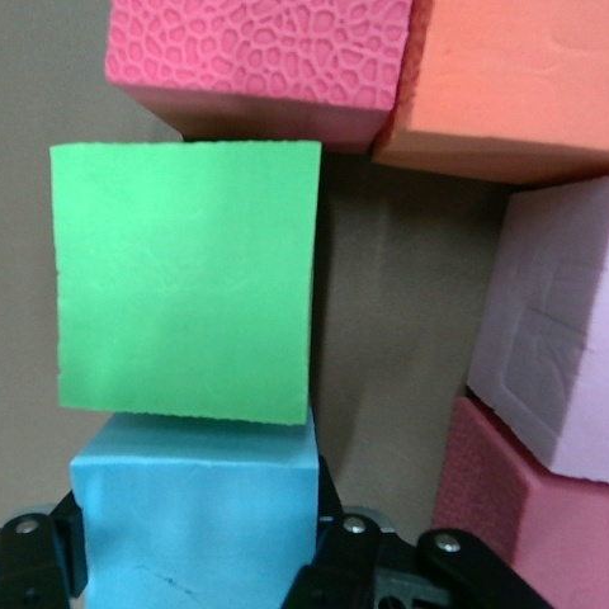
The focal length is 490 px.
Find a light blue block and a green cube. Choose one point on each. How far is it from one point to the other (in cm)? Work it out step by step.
Light blue block: at (199, 506), depth: about 11.6 cm
Green cube: at (184, 240), depth: about 10.6 cm
Offset across the image: about 6.2 cm
Depth offset = 11.6 - 10.6 = 1.0 cm
Distance = sqrt(offset across the image^2 + depth offset^2) = sqrt(6.2^2 + 1.0^2) = 6.3 cm
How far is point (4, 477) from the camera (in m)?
0.19
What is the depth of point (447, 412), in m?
0.16
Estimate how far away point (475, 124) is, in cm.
9.4
